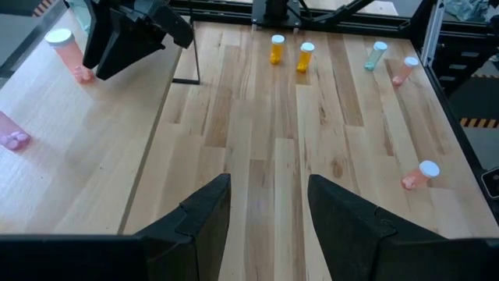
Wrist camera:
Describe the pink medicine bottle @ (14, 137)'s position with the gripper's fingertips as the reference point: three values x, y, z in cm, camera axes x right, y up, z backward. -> (-26.1, 2.4, -15.5)
